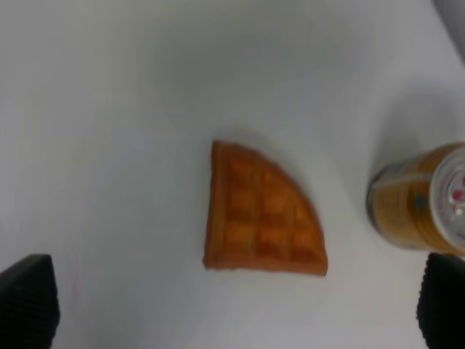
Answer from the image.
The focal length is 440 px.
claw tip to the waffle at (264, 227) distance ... 155 mm
